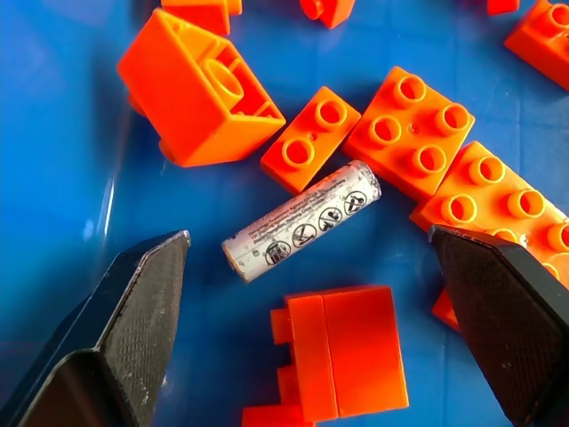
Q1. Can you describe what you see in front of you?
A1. A blue surface holds a number of orange toy building bricks, some with round studs facing up and others turned over or on their sides. Among them lies a pale, cylindrical battery with printed symbols. Two dark gripper fingers reach in from the lower left and right.

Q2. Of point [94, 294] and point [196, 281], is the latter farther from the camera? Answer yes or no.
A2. Yes

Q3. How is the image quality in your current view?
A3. Bright, with vivid colours and mostly sharp.

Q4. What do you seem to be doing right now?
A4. Probably reaching to pick something up.

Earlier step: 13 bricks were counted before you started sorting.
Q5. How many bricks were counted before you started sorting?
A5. There were 13 bricks counted before sorting started.

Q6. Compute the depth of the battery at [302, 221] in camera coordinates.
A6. 10.2 cm

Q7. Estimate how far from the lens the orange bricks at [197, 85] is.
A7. 8.6 cm

